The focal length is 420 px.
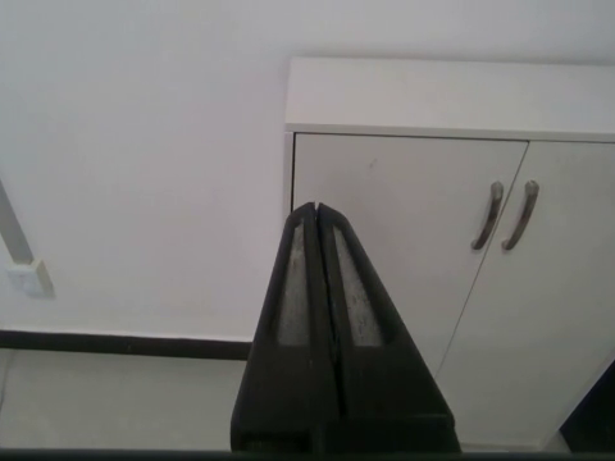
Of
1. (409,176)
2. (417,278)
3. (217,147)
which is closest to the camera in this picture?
(409,176)

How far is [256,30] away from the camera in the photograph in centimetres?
57.0

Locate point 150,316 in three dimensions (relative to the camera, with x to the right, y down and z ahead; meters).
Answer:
(-0.339, 0.186, 0.890)

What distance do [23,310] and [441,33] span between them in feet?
3.117

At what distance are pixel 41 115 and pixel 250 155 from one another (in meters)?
0.325

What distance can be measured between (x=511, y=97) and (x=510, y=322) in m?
0.273

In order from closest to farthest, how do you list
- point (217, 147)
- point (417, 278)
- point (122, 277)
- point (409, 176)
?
point (409, 176), point (417, 278), point (217, 147), point (122, 277)

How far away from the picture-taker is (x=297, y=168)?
404mm

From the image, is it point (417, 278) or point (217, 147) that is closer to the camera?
point (417, 278)

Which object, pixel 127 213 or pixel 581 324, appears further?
pixel 127 213

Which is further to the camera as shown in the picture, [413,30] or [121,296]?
[121,296]

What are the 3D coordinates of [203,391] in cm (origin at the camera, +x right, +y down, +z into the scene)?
(-22.8, 34.9, 90.0)

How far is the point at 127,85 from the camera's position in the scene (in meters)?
0.603

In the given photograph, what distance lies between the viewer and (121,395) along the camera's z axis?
2.893 ft

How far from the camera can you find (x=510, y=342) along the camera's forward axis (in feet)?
1.878

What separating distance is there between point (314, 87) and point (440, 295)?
28.7 centimetres

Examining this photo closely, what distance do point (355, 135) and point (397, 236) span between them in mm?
130

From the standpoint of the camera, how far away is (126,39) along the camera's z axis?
567 mm

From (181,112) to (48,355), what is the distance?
69.3cm

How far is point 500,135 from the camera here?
1.311 feet

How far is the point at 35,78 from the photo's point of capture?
59.2 centimetres

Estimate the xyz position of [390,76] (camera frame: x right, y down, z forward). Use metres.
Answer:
(0.099, -0.187, 0.520)

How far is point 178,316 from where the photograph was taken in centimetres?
89.2
